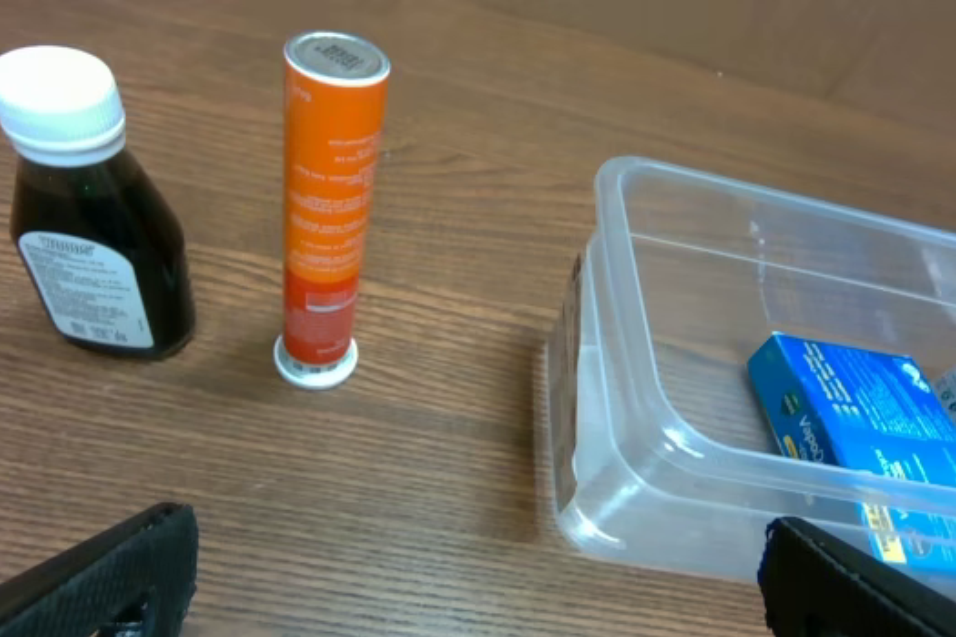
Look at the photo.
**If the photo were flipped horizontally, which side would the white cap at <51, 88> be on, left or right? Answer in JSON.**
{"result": "right"}

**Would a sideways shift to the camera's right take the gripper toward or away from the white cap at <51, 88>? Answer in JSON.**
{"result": "away from"}

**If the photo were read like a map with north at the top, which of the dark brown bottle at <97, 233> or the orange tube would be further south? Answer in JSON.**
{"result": "the dark brown bottle"}

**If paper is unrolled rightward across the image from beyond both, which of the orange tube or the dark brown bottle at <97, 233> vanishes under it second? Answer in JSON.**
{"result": "the orange tube"}

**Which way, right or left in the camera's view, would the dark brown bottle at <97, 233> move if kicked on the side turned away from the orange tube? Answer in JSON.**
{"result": "right"}

